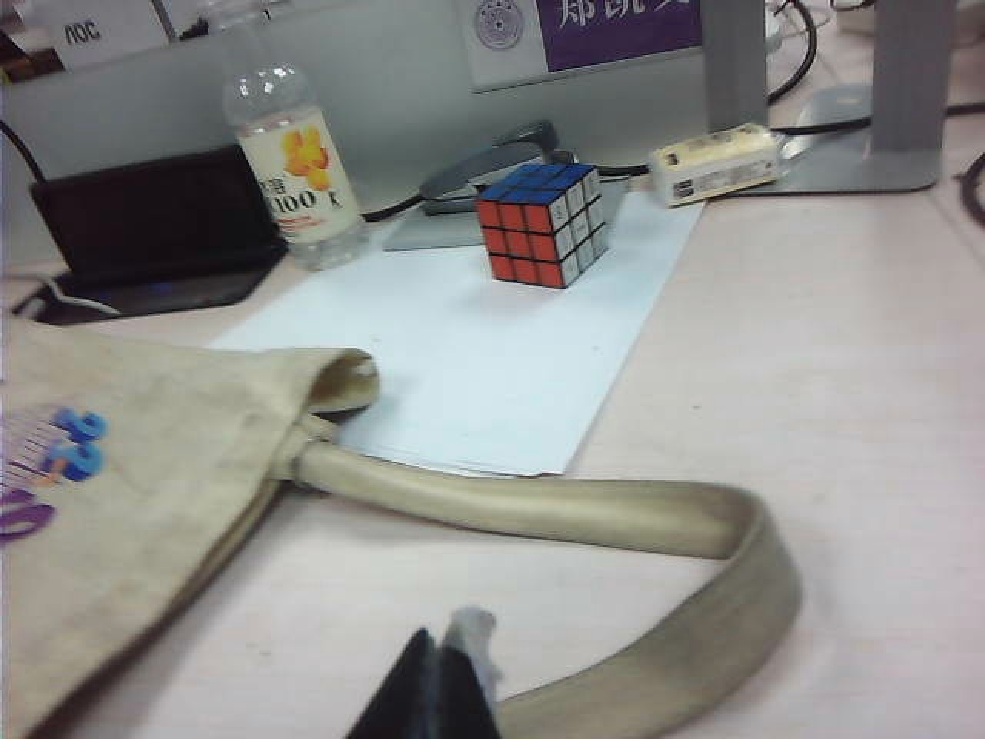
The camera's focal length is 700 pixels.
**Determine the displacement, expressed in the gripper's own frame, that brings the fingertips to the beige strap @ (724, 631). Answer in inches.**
Right by 2.9 in, then down by 3.7 in, then forward by 3.0 in.

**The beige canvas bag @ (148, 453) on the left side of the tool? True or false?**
True.

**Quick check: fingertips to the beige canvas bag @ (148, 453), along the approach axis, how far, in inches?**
~8.4 in.

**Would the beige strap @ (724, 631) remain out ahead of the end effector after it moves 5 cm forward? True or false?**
True.

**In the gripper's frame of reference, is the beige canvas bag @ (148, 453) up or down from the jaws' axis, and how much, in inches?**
Down by 5.5 in.

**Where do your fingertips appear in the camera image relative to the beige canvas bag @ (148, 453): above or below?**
Below.

